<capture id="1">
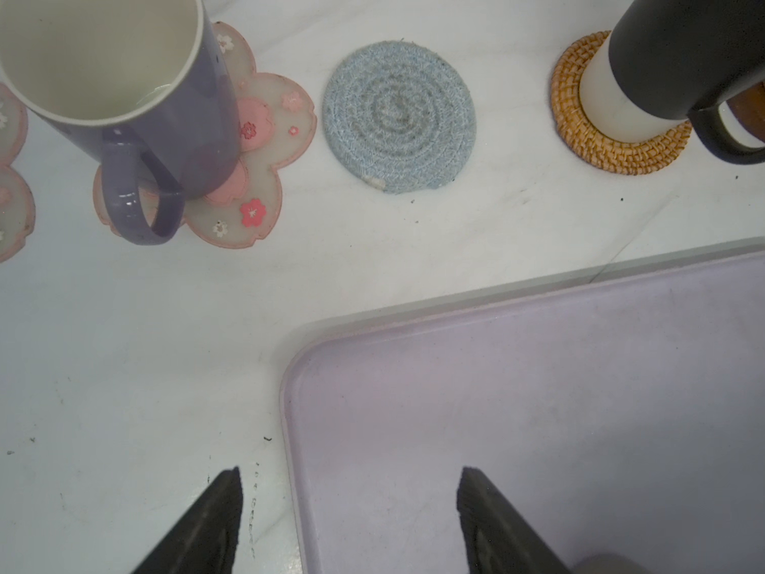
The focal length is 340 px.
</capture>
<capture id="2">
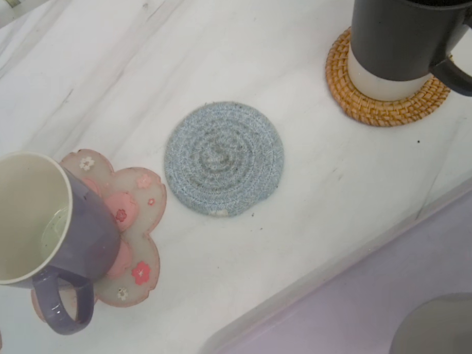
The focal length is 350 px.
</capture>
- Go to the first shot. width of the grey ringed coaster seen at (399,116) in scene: 11 centimeters
